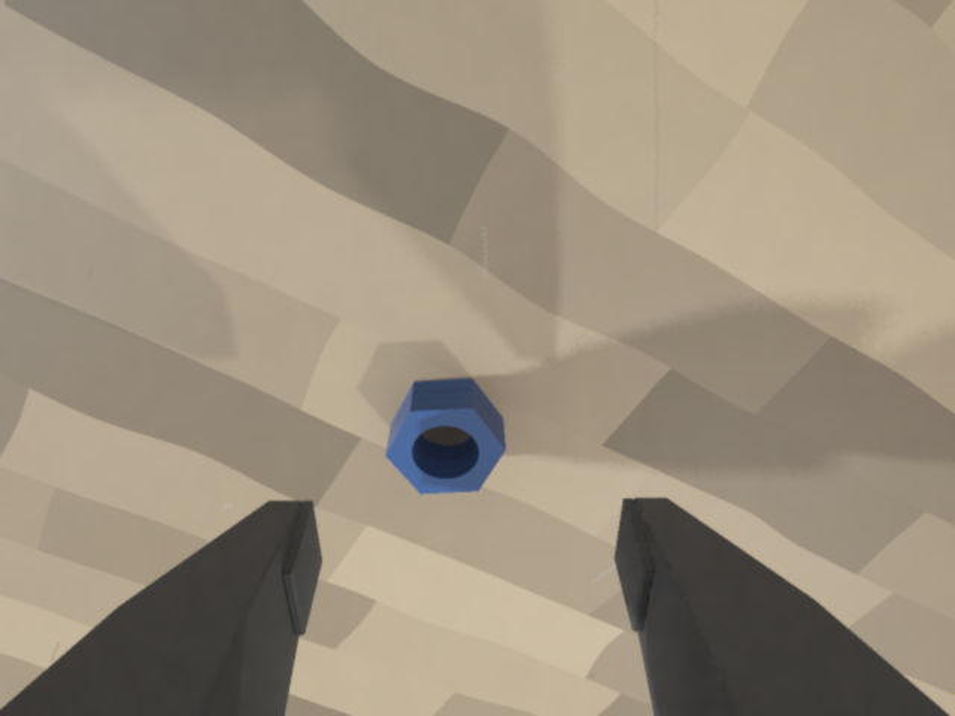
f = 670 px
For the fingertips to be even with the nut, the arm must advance 3.1 cm.
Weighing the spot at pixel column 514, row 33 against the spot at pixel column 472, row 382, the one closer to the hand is the spot at pixel column 472, row 382.
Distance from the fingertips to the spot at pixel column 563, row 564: 7.0 cm.
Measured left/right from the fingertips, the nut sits 0.7 cm left.
